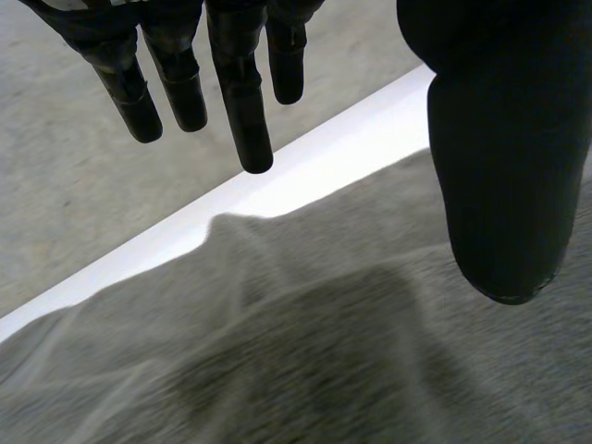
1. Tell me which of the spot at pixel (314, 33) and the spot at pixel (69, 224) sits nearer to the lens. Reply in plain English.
Going with the spot at pixel (69, 224).
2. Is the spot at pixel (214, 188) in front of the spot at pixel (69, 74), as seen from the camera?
No
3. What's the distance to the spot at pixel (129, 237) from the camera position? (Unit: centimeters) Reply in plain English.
Close to 61.3 centimeters.
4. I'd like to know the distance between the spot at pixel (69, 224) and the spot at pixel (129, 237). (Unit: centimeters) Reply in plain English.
8.9 centimeters
